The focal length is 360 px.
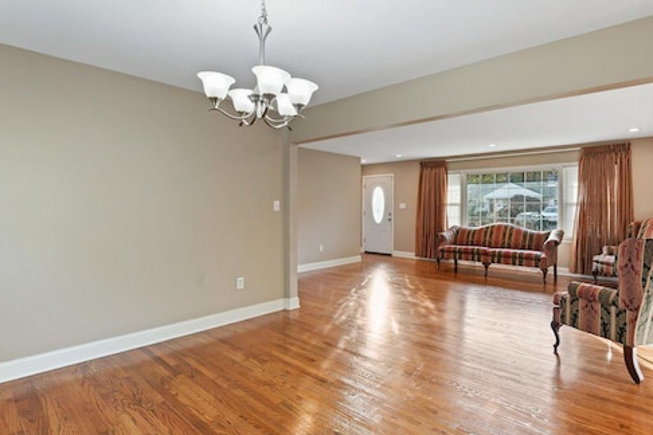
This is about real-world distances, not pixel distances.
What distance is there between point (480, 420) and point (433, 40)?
251 centimetres

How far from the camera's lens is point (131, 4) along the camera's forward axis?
216cm

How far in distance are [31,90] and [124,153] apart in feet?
2.46

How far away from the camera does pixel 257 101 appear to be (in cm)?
210

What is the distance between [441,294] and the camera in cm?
506

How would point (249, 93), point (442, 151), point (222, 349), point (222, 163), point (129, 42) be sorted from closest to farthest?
point (249, 93)
point (129, 42)
point (222, 349)
point (222, 163)
point (442, 151)

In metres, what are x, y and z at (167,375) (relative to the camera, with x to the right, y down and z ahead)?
(-1.20, 1.20, 2.82)

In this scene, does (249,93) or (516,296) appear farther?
(516,296)

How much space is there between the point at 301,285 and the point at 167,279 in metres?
2.56

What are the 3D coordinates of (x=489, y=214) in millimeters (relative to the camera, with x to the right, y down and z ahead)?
(3551, -76, 7476)

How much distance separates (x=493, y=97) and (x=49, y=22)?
3131mm

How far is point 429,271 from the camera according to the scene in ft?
22.2

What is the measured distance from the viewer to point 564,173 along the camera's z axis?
6.41m

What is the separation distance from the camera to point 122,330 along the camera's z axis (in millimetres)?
3339

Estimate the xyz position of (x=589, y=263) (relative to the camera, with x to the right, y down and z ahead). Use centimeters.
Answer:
(462, 81, 596)

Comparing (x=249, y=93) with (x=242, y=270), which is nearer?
(x=249, y=93)

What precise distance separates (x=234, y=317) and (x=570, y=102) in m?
4.32

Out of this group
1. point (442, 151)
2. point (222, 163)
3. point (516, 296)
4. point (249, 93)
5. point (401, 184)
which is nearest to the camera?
point (249, 93)

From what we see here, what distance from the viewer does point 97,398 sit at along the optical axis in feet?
8.26

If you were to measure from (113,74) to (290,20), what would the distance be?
1914 mm

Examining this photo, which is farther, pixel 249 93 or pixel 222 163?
pixel 222 163

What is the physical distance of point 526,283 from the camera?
5688 mm

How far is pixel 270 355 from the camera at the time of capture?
10.3ft
